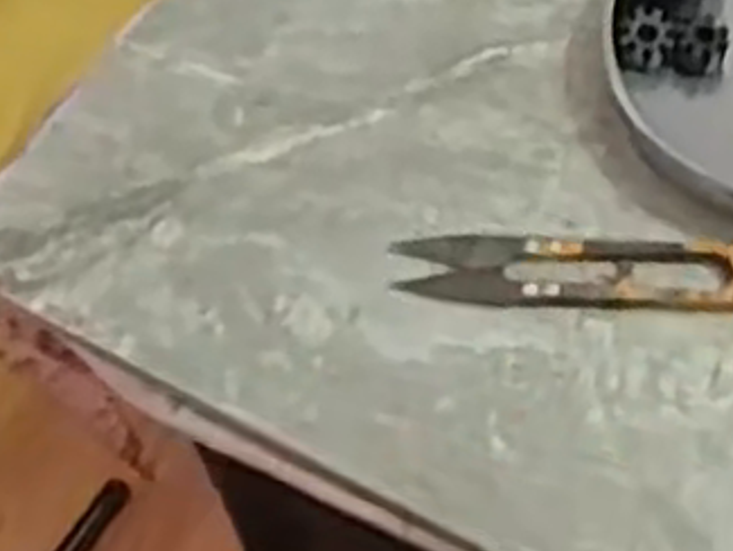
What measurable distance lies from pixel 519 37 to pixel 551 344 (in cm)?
12.9

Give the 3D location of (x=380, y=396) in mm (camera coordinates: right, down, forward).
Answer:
(4, 38, 496)

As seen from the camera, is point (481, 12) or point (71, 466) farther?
point (71, 466)

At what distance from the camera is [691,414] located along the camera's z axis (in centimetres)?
47.9

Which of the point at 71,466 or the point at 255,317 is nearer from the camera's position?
the point at 255,317

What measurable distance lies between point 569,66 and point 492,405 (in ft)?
0.455

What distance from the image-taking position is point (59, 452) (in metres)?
1.491

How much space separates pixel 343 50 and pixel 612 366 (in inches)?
6.33

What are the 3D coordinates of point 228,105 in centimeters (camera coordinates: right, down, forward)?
(-4.9, -6.1, 56.1)

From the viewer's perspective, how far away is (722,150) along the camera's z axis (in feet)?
1.774

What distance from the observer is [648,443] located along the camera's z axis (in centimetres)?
47.7

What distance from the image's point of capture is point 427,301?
1.677ft

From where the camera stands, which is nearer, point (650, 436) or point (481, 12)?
point (650, 436)

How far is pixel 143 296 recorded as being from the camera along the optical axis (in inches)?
20.78

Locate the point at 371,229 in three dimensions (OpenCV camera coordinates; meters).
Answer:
(0.002, -0.016, 0.525)

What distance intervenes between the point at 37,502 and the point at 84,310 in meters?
1.010

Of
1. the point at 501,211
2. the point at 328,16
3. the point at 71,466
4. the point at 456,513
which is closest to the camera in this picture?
the point at 456,513

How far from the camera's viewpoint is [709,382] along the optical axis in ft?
1.588

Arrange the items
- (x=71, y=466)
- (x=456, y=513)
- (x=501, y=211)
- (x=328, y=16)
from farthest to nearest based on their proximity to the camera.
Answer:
1. (x=71, y=466)
2. (x=328, y=16)
3. (x=501, y=211)
4. (x=456, y=513)

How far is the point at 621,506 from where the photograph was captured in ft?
1.533

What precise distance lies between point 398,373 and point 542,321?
50 millimetres

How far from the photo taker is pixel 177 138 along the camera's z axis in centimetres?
56.3

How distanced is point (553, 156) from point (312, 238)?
0.087 meters
